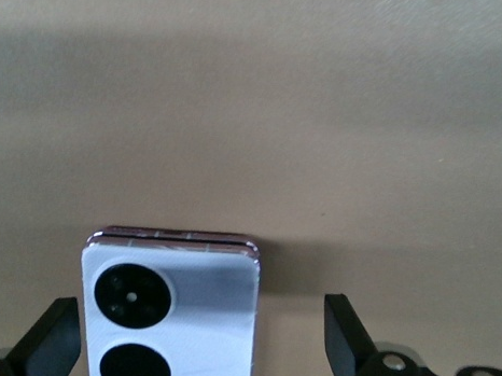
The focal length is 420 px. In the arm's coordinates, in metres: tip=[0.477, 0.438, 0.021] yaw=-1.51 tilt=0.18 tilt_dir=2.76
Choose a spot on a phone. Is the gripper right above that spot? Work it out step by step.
Phone: at (171, 326)
Spot straight below the gripper: (204, 294)
Offset right in the image ≈ -0.014 m
Offset up in the image ≈ -0.016 m
Image right, in the arm's axes = (cos(yaw), sin(yaw)) = (cos(-1.51), sin(-1.51)) = (0.061, -0.998)
Image up, in the arm's axes = (-sin(yaw), cos(yaw)) = (0.998, 0.061)
Move = offset right × image right + offset up × image up = -0.014 × (0.061, -0.998) + (-0.016) × (0.998, 0.061) = (-0.017, 0.013) m
Target = tip + move = (0.477, 0.438) + (-0.017, 0.013) = (0.460, 0.451) m
Length of the move = √((-0.017)² + 0.013²) = 0.021 m
Lined up (within 0.02 m)? 0.021 ≥ 0.02, so no
